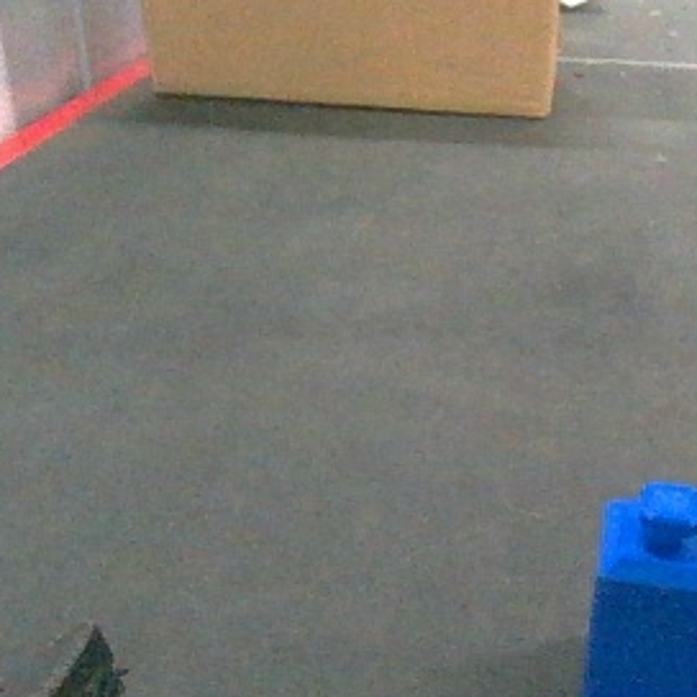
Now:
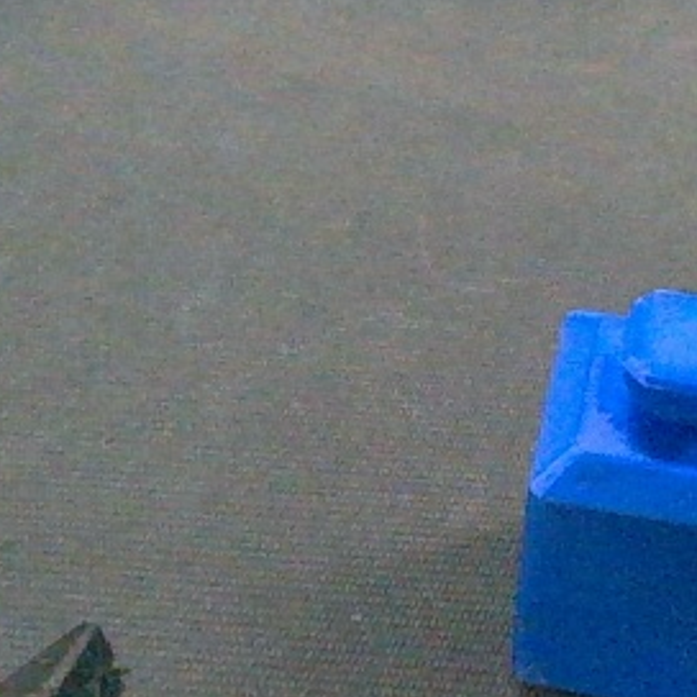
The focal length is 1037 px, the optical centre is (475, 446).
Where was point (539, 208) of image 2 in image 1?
[570, 471]
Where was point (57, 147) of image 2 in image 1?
[259, 433]
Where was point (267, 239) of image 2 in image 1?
[403, 487]
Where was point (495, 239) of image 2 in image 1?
[545, 488]
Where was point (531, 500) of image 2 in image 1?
[599, 580]
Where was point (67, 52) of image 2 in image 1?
[253, 376]
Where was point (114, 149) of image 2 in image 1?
[296, 435]
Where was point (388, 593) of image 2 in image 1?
[504, 673]
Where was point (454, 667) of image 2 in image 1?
out of view
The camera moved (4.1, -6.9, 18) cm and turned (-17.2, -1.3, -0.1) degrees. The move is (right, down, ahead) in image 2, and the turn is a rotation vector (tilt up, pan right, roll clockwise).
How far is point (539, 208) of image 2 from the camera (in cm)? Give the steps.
In image 1: (570, 471)
Lens distortion: small
With the camera's turn undone = (570, 471) rotated by (17.2, 1.3, 0.1) degrees = (598, 152)
Disparity in x = 598 − 539 = 59 px
Pixels from centre = 598 − 475 = 123 px
Depth = (focal length × move right − pixels from centre × move ahead) ÷ disparity = (1037 × 4.1 − 123 × 18) ÷ 59 = (4251.7 − 2214) ÷ 59 = 2037.7 ÷ 59 = 34.5 cm
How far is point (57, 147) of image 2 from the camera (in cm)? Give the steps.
In image 1: (259, 433)
Lens distortion: small
With the camera's turn undone = (259, 433) rotated by (17.2, 1.3, 0.1) degrees = (274, 111)
Disparity in x = 274 − 57 = 217 px
Pixels from centre = 274 − 475 = -201 px
Depth = (focal length × move right − pixels from centre × move ahead) ÷ disparity = (1037 × 4.1 − (-201) × 18) ÷ 217 = (4251.7 − (-3618)) ÷ 217 = 7869.7 ÷ 217 = 36.3 cm
